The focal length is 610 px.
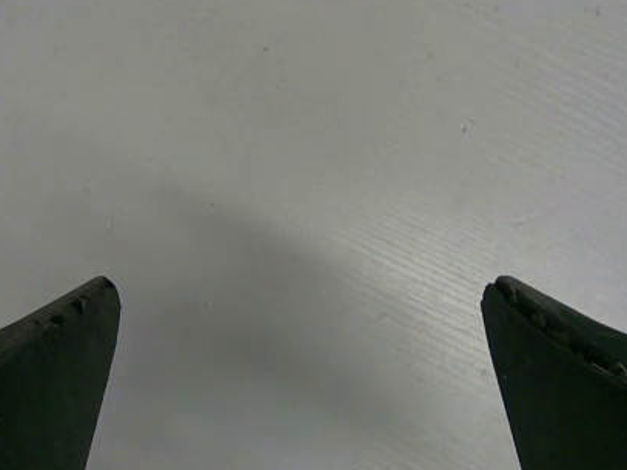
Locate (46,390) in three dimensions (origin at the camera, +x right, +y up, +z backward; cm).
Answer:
(-4.7, -2.7, -10.8)

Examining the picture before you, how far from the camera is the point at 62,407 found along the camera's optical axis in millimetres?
115

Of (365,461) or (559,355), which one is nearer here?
(559,355)

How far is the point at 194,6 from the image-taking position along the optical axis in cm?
31.1

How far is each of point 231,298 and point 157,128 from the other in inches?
3.71

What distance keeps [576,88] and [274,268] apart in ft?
0.58

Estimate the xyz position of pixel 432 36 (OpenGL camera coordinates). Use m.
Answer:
(0.060, 0.102, -0.306)

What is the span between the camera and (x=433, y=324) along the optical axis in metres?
0.30

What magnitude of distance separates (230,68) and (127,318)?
0.14 metres

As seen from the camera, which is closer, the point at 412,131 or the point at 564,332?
the point at 564,332

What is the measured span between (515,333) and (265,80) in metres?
0.21

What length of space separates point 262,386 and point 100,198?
0.12 metres

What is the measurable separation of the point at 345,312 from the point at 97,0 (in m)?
0.21

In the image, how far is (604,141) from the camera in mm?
299

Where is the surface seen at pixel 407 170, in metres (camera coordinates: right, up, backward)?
(0.046, 0.032, -0.302)

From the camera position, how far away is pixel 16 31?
0.31 metres

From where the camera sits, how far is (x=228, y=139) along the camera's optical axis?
1.003 ft

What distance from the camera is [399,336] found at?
0.30m

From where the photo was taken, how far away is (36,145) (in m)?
0.31

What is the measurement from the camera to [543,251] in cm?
29.7

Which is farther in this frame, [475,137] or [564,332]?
[475,137]
